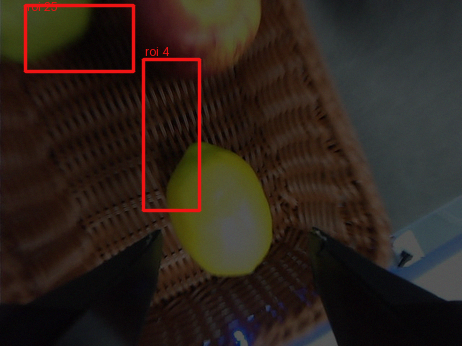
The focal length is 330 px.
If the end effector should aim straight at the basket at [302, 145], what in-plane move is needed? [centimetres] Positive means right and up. 4, 1
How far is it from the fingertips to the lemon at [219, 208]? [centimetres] 4
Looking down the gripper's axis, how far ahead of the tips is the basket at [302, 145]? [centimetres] 9
